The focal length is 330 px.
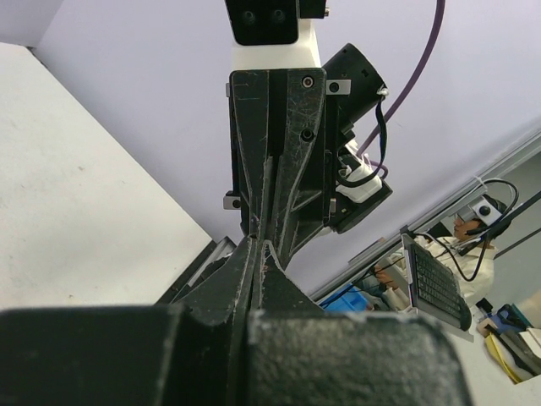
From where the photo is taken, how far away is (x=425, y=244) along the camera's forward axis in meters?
0.847

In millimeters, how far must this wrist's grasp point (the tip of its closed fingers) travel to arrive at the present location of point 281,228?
19

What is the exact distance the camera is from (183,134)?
34.64 inches

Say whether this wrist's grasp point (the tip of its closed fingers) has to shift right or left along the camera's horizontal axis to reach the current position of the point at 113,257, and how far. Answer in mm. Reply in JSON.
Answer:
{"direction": "left", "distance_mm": 288}

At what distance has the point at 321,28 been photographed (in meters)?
0.746

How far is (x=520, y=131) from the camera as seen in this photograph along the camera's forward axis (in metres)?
0.731

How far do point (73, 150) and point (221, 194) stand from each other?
14.31 inches

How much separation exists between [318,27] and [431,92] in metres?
0.295

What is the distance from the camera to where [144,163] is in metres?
0.922

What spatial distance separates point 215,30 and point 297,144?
2.407ft

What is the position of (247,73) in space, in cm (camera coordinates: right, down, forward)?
(-1.3, -7.9, 19.7)

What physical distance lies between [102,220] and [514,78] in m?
0.914

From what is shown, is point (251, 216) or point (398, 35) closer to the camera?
point (251, 216)

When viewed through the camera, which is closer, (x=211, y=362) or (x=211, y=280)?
(x=211, y=362)

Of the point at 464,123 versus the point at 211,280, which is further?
the point at 464,123

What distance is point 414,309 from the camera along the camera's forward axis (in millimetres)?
699

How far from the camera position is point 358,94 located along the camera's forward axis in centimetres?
26.7

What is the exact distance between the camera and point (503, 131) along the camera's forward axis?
73.8 cm

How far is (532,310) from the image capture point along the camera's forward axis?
98.98 inches

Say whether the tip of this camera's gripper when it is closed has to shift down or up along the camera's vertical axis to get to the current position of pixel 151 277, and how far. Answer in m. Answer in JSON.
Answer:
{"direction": "down", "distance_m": 0.125}

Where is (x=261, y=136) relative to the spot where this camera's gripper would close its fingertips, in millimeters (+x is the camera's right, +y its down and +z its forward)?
(1, -57, 41)

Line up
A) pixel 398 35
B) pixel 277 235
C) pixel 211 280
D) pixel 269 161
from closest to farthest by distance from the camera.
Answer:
pixel 211 280, pixel 277 235, pixel 269 161, pixel 398 35

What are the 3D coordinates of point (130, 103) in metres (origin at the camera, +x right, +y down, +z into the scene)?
(-0.368, -0.275, 0.882)

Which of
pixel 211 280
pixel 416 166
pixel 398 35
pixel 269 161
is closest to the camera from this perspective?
pixel 211 280

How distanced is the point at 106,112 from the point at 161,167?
206mm

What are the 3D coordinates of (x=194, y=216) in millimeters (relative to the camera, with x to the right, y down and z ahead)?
(-209, 26, 942)

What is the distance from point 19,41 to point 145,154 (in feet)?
1.344
